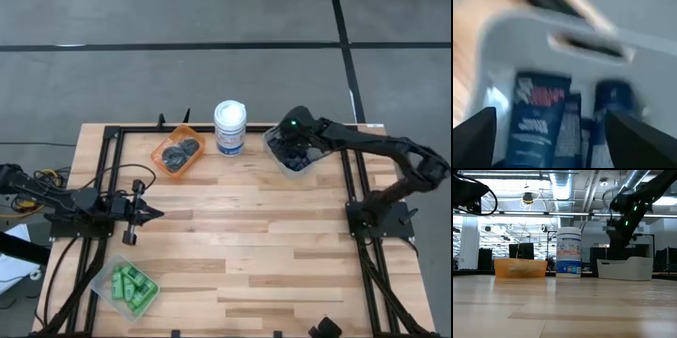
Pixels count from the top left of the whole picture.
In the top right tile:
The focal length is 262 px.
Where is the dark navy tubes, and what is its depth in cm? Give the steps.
Pixel: (538, 132)
Edges: (508, 138), (555, 145)
Apparent size = √((555 − 508)² + (145 − 138)²) = 48 px
Real size ≈ 3.0 cm
Depth = focal length × real size ÷ apparent size = 262 × 3.0 ÷ 48 = 16.4 cm
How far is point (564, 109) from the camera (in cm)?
18.0
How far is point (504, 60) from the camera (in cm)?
18.7
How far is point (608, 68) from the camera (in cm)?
18.8
